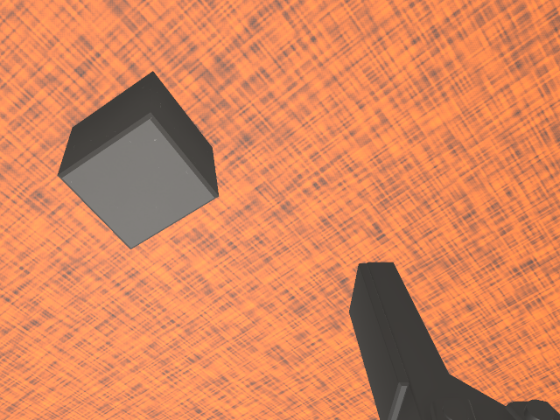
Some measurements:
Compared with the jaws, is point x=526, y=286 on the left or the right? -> right
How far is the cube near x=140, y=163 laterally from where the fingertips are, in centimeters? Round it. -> 1 cm to the left
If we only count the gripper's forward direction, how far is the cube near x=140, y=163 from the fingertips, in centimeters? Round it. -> about 6 cm
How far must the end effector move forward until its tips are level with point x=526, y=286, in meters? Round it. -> about 0.10 m
